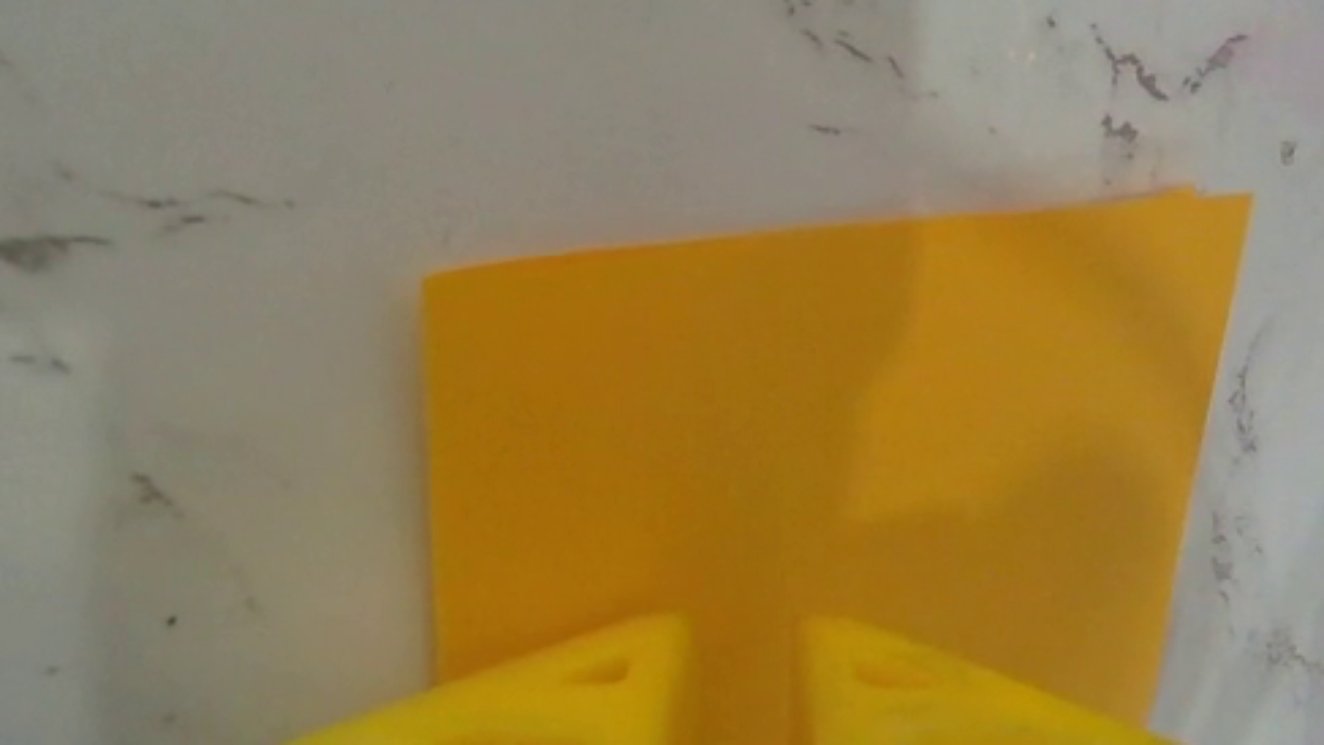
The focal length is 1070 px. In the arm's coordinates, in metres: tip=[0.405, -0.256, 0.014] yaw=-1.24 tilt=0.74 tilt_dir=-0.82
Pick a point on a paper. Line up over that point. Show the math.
Paper: at (819, 398)
Going straight down, the gripper lands at: (731, 661)
Error right in the image: about 0.010 m
Error up in the image: about 0.023 m
Image right, in the arm's axes = (cos(yaw), sin(yaw)) = (cos(-1.24), sin(-1.24)) = (0.325, -0.946)
Image up, in the arm's axes = (-sin(yaw), cos(yaw)) = (0.946, 0.325)
Move = error right * image right + error up * image up = 0.010 * (0.325, -0.946) + 0.023 * (0.946, 0.325) = (0.025, -0.002) m
Goal = tip + move = (0.405, -0.256) + (0.025, -0.002) = (0.430, -0.258) m
Distance to move = sqrt(0.025^2 + (-0.002)^2) = 0.025 m
Lined up already (within 0.02 m)? 0.025 >= 0.02, so no
